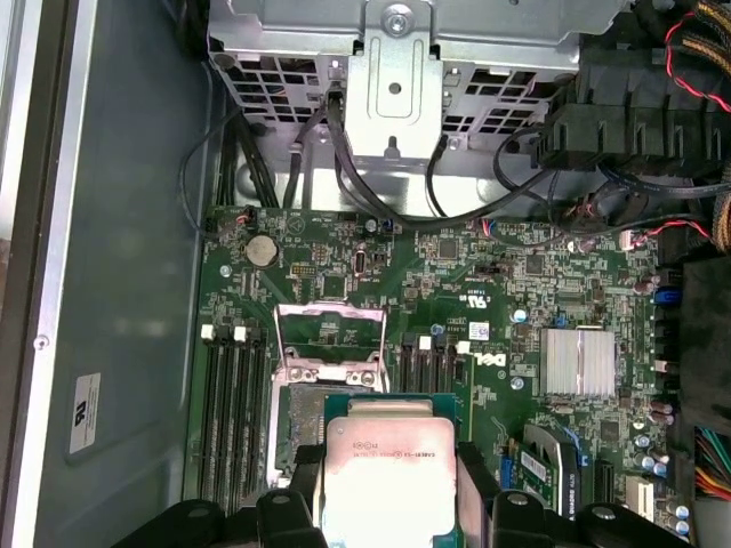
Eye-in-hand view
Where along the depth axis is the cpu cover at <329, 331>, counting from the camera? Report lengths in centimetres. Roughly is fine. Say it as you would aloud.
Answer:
Thirty centimetres.
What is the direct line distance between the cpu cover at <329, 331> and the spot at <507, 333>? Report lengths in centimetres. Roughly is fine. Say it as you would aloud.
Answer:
Twelve centimetres.
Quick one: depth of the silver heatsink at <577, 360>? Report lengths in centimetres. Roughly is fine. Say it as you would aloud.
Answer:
Twenty-nine centimetres.
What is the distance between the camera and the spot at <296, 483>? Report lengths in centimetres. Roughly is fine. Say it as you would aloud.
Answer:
Twelve centimetres.
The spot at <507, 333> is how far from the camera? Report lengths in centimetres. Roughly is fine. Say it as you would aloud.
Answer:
Thirty centimetres.
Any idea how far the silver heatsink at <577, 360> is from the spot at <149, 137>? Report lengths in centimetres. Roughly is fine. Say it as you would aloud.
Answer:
Twenty-eight centimetres.
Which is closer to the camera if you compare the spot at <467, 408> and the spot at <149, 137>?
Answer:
The spot at <149, 137>.
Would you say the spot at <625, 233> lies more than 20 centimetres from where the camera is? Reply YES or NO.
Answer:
YES.
